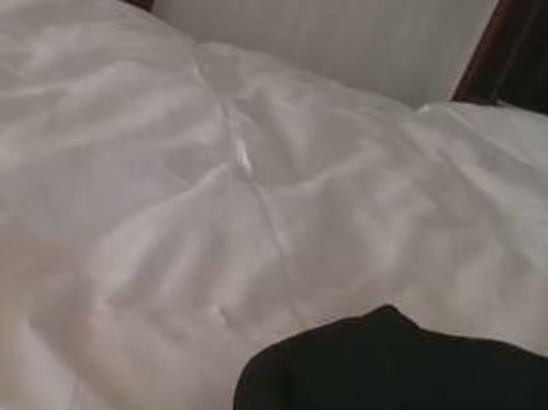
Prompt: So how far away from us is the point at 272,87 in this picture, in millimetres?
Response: 1124 mm

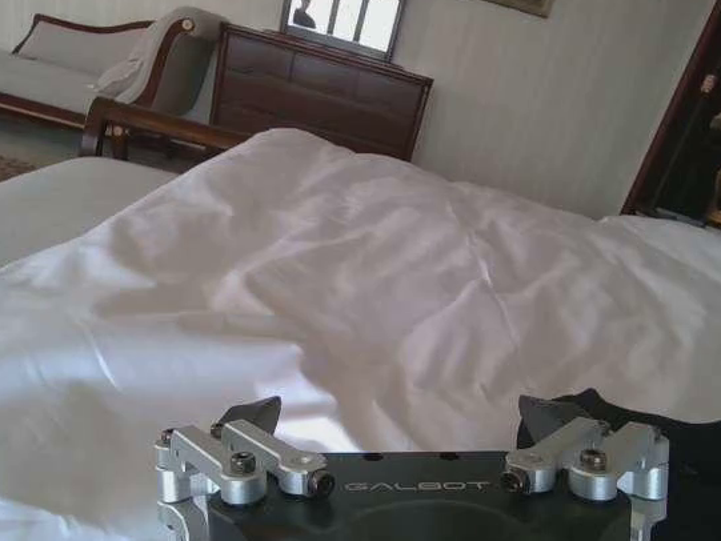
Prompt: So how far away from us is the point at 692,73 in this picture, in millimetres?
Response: 3149 mm

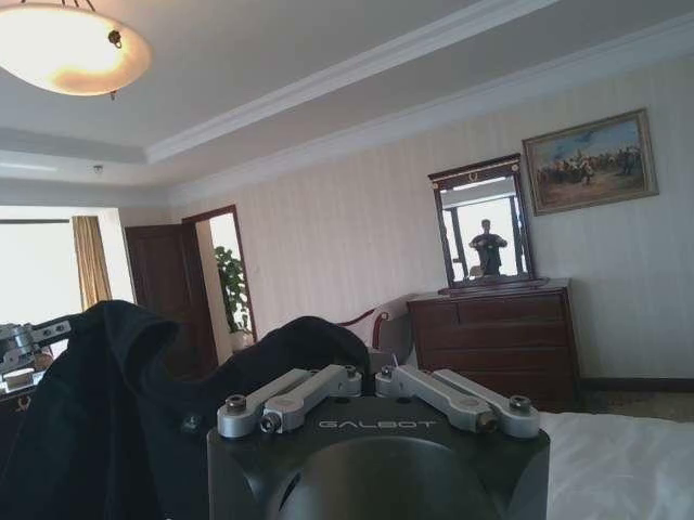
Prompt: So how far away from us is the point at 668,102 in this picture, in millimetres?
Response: 2817 mm

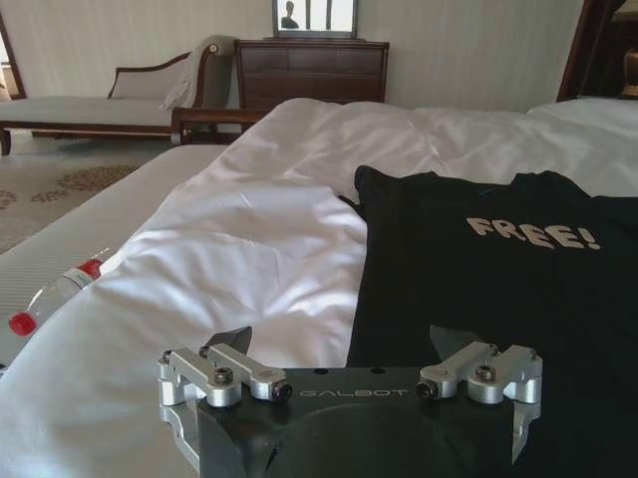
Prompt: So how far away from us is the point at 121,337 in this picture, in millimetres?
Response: 301 mm

